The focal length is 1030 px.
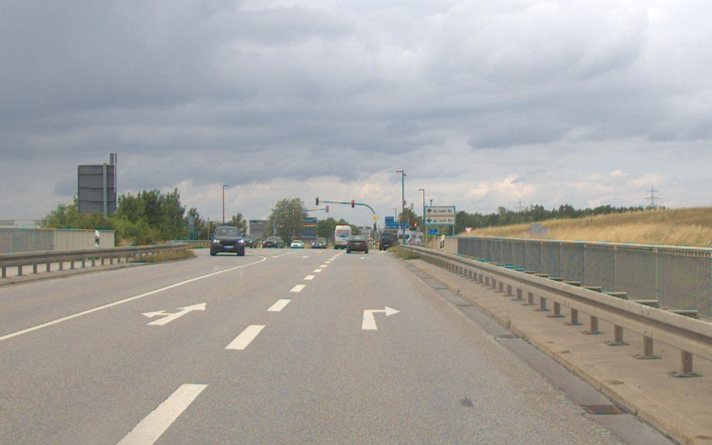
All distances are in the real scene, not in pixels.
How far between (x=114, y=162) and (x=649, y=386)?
54964 mm

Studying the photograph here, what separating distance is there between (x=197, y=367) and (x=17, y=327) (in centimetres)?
579

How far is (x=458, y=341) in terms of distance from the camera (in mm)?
14440

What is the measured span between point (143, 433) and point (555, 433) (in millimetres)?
3107

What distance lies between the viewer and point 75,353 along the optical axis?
12726 mm

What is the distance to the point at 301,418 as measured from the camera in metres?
8.43

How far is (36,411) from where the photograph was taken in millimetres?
8687

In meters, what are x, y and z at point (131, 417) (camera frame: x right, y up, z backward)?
(-1.84, -1.52, -8.51)

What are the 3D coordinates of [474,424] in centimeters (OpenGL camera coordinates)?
(94, -154, -821)

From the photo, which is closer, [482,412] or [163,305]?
[482,412]

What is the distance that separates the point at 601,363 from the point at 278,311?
947cm

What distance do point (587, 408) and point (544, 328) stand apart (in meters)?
6.44

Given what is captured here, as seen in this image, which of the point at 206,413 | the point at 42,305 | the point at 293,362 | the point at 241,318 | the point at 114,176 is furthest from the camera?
the point at 114,176

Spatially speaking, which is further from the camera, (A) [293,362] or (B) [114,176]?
(B) [114,176]

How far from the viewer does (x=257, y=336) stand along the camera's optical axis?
15.0 metres

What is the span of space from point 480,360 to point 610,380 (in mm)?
2321

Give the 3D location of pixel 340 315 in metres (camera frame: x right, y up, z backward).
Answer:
(-0.27, -1.63, -18.88)

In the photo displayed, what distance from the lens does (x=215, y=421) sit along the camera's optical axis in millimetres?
8306

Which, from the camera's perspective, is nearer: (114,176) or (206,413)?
(206,413)

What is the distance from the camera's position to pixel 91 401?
9.22 m

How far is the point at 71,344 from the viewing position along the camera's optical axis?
13703 millimetres

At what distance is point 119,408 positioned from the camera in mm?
8833

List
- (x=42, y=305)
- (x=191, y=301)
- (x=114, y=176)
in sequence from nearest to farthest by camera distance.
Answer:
(x=42, y=305)
(x=191, y=301)
(x=114, y=176)
